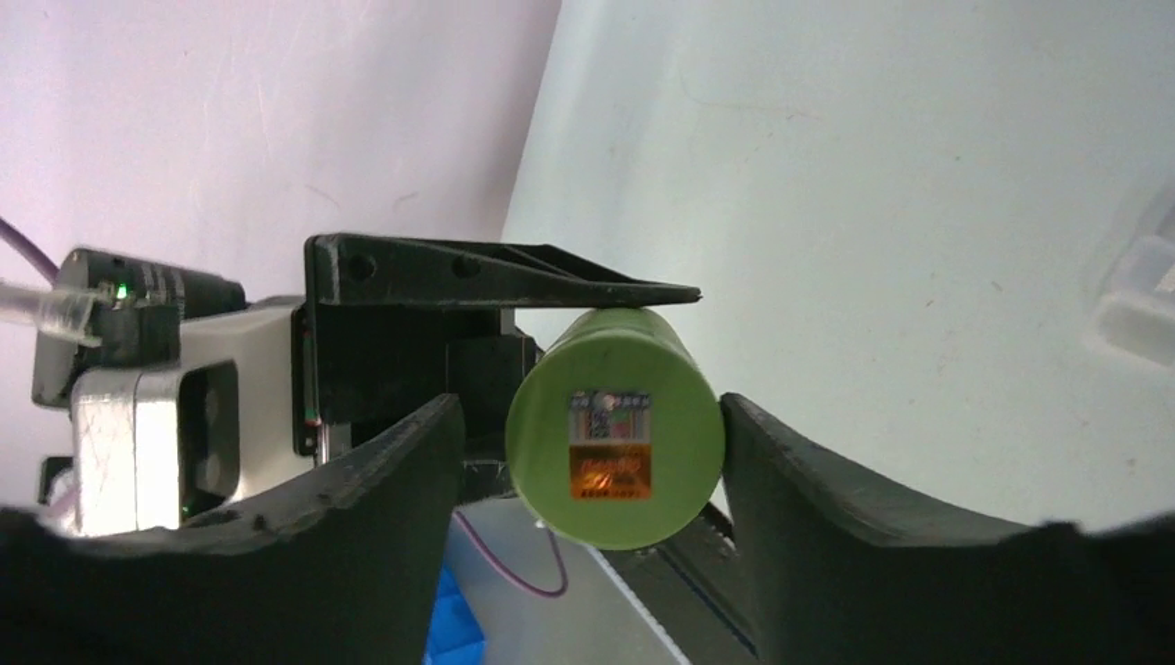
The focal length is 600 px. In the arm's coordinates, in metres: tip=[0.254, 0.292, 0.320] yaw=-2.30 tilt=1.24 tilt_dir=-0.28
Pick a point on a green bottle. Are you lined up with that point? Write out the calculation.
Green bottle: at (614, 423)
Where the gripper would land, going straight down: (590, 403)
Offset right in the image: about 0.016 m
Offset up in the image: about -0.004 m
Image right, in the arm's axes = (cos(yaw), sin(yaw)) = (cos(-2.30), sin(-2.30)) = (-0.666, -0.746)
Image up, in the arm's axes = (-sin(yaw), cos(yaw)) = (0.746, -0.666)
Move = offset right * image right + offset up * image up = 0.016 * (-0.666, -0.746) + (-0.004) * (0.746, -0.666) = (-0.014, -0.009) m
Target = tip + move = (0.254, 0.292) + (-0.014, -0.009) = (0.240, 0.283) m
Distance to move = sqrt((-0.014)^2 + (-0.009)^2) = 0.017 m
Lined up (within 0.02 m)? 0.017 < 0.02, so yes
